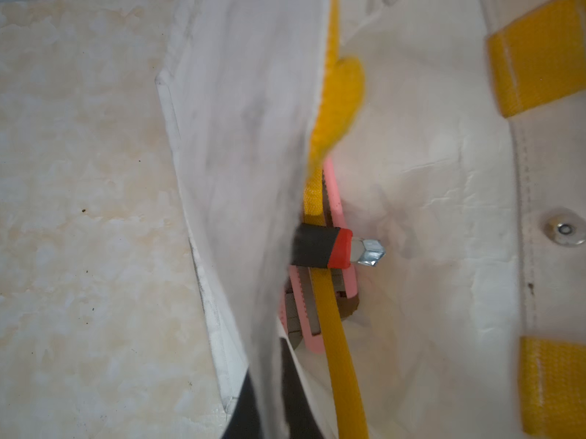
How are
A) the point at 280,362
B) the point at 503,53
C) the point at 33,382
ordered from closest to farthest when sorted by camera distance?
the point at 280,362, the point at 503,53, the point at 33,382

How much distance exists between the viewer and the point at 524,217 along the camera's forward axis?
0.131 m

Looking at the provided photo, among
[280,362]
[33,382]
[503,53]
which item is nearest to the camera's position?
[280,362]

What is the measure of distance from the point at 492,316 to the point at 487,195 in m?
0.060

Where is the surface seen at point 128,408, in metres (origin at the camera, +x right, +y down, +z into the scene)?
(-0.175, 0.187, 0.250)

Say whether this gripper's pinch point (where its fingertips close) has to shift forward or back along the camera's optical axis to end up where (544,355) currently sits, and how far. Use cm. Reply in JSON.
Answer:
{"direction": "forward", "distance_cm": 3.2}

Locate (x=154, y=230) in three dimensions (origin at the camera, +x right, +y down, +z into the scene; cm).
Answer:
(-15.4, 1.1, 26.0)

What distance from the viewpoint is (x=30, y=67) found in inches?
9.97

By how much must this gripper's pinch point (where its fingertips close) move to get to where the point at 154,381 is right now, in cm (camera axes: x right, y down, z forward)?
(-14.0, 11.3, 15.8)

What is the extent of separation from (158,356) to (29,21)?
15.24 inches

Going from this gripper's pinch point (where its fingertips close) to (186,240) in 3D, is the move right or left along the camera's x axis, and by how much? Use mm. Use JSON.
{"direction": "left", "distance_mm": 109}

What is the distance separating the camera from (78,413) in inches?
9.66

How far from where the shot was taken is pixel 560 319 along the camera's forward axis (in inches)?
4.91

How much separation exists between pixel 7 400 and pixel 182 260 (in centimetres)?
22.8

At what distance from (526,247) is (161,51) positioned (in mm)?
355

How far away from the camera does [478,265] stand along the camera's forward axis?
0.147 meters

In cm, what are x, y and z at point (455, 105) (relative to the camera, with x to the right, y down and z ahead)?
(8.8, -5.9, 14.1)

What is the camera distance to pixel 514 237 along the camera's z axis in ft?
0.445

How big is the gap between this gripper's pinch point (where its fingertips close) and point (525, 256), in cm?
13.2

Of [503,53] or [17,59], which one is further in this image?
[17,59]

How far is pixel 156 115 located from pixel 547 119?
312 mm

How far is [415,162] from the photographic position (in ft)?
0.542

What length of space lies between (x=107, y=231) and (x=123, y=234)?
0.062 ft

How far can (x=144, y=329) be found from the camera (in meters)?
0.255

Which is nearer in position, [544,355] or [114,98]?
[544,355]

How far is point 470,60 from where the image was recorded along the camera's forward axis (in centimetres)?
12.9

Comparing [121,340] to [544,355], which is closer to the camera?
[544,355]
